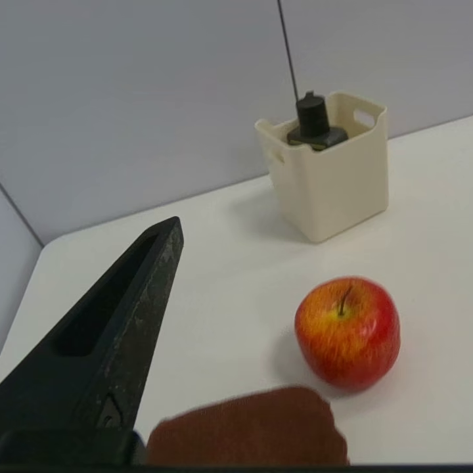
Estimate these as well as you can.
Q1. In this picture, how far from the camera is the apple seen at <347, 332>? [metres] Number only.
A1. 0.290

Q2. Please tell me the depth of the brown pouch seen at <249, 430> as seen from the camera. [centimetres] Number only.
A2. 24.6

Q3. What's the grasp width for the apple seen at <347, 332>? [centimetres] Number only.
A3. 7.4

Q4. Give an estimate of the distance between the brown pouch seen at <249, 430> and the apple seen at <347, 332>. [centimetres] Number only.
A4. 9.0

